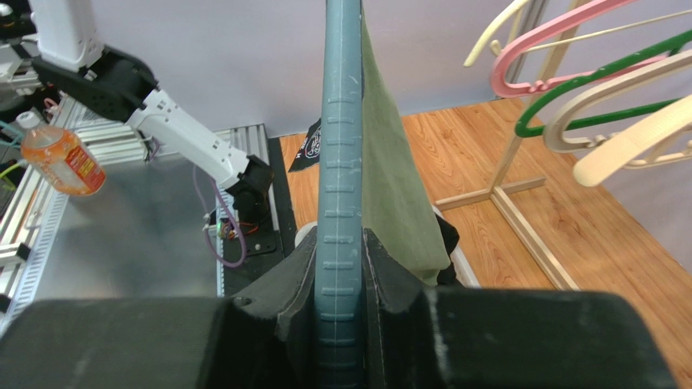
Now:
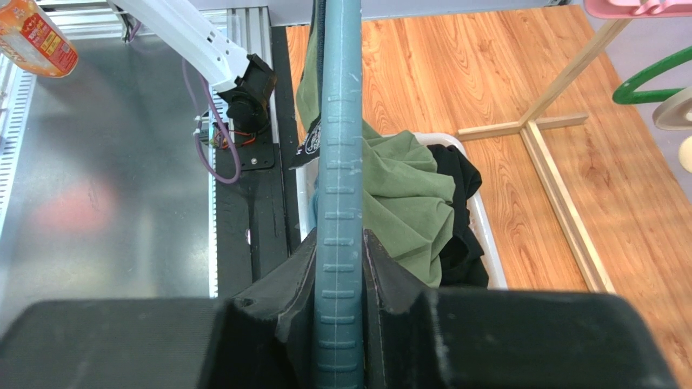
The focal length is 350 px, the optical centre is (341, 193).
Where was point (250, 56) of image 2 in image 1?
[249, 156]
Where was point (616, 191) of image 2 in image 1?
[588, 238]
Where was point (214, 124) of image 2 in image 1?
[221, 219]
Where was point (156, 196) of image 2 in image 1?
[168, 288]
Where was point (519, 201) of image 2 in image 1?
[502, 256]
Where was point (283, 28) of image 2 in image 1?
[277, 139]
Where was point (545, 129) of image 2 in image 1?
[512, 193]
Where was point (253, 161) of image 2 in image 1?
[257, 246]
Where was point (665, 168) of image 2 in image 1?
[625, 213]
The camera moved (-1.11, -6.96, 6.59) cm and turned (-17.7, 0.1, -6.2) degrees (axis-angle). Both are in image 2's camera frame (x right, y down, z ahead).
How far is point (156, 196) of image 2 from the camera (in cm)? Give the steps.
Match in image 1: (168, 288)
Lens distortion: small
Corrected for the turn = (168, 288) rotated by (17.7, -0.1, 6.2) degrees = (169, 159)
Parallax in y = 159 - 196 = -37 px
Pixels from centre = 159 - 193 = -34 px
Depth = (focal length × move down - pixels from centre × move ahead) / parallax = (350 × (-6.96) - (-34) × 6.59) / (-37) = (-2436 - (-224.06)) / (-37) = -2211.94 / (-37) = 59.8 cm
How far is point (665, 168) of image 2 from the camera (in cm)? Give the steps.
Match in image 1: (625, 213)
Lens distortion: small
Corrected for the turn = (625, 213) rotated by (17.7, -0.1, 6.2) degrees = (631, 135)
Parallax in x = 631 - 665 = -34 px
Pixels from centre = 631 - 341 = 290 px
Depth = (focal length × move right - pixels from centre × move ahead) / parallax = (350 × (-1.11) - 290 × 6.59) / (-34) = (-388.5 - 1911.1) / (-34) = -2299.6 / (-34) = 67.6 cm
